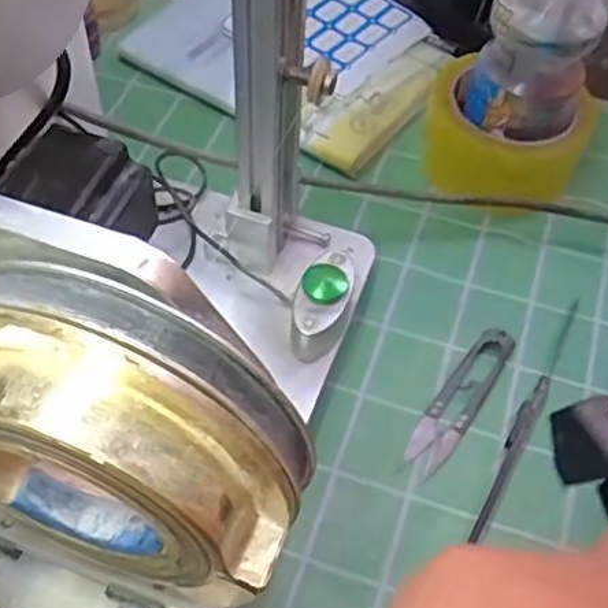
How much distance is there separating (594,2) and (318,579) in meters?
0.329

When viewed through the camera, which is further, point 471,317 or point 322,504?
point 471,317

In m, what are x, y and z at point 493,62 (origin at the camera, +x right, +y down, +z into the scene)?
(0.108, -0.137, 0.455)

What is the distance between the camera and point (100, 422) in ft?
0.619

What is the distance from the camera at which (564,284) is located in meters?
0.472

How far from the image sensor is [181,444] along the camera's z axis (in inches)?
7.78

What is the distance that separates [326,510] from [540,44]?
273 millimetres

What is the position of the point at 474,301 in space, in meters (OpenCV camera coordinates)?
(0.100, -0.001, 0.462)

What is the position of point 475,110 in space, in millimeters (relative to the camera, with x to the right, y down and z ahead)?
(104, -118, 484)

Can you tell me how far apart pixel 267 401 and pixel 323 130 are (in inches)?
13.58

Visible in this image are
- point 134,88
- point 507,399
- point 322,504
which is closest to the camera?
point 322,504

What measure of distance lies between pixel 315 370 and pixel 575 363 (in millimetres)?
149

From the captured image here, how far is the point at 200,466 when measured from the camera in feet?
0.655

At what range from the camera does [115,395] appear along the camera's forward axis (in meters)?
0.194

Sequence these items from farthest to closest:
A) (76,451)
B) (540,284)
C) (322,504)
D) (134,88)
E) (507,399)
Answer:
(134,88)
(540,284)
(507,399)
(322,504)
(76,451)

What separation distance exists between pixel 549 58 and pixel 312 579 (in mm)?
303

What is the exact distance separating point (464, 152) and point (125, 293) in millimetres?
322

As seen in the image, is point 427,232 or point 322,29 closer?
point 427,232

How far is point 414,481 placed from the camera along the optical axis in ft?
1.274

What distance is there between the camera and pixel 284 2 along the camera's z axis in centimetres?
32.6

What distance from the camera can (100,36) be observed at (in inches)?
23.12

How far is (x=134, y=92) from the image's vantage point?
0.569 m

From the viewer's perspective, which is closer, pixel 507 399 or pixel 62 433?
pixel 62 433
